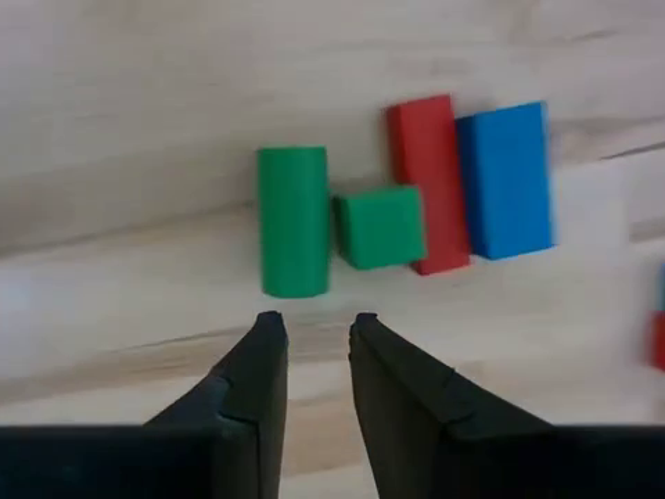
- depth to the green block seen at <293, 221>: 17.5 cm
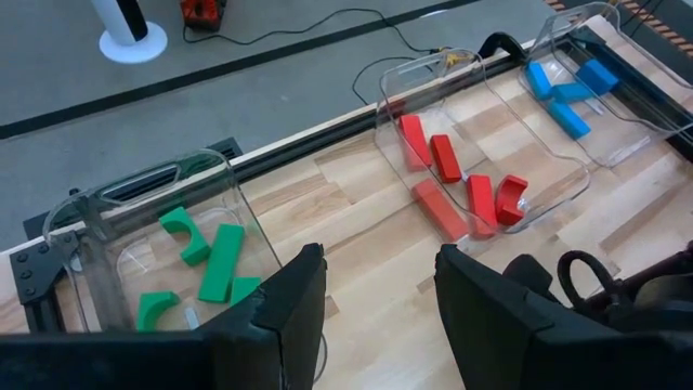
- depth to the green bin seen at <162, 249>: 41.3 cm
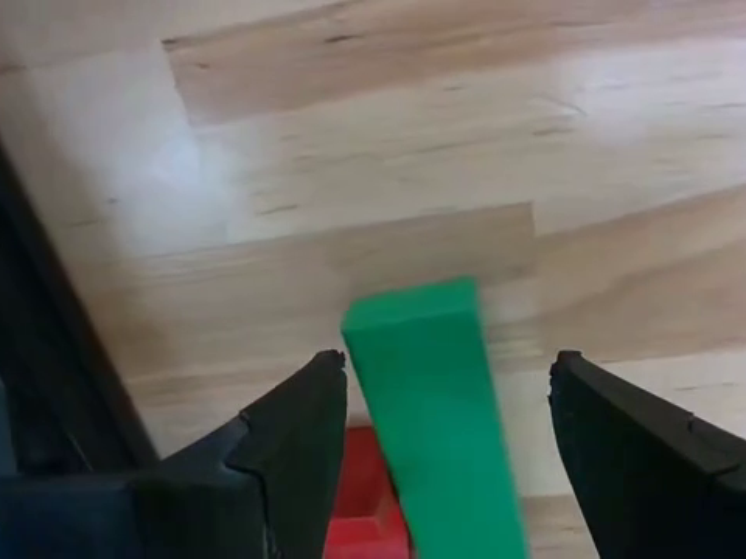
- depth to the green block seen at <429, 412>: 11.6 cm
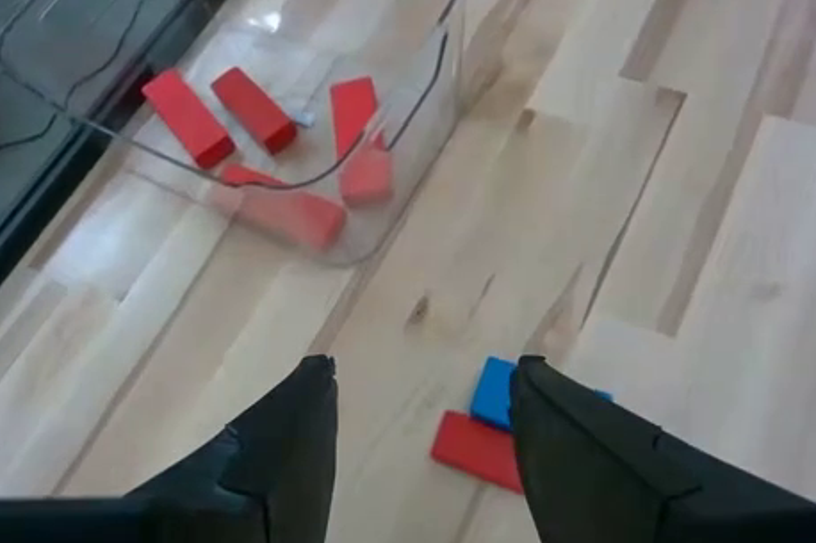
- depth to the red block seen at <480, 449>: 27.9 cm
